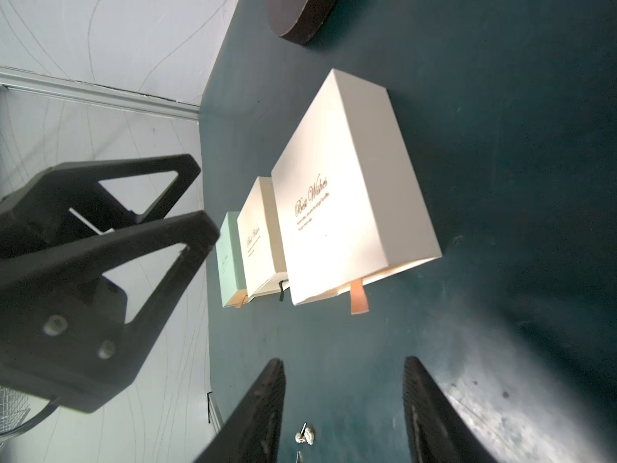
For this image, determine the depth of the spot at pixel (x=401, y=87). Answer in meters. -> 0.136 m.
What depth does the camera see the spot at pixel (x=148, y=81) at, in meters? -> 0.656 m.
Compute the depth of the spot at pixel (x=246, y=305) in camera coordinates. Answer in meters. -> 0.386 m.
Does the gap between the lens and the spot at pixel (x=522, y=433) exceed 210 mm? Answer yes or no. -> No.
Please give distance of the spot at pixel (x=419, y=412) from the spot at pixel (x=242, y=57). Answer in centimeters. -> 43.9 cm.
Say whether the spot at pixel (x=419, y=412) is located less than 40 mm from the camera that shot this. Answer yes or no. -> No.
